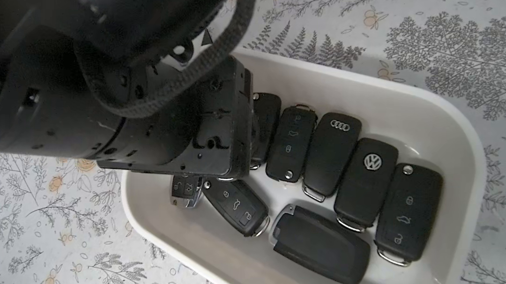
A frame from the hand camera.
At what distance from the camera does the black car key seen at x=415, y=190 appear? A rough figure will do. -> 0.23 m
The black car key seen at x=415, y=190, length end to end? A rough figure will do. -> 0.07 m
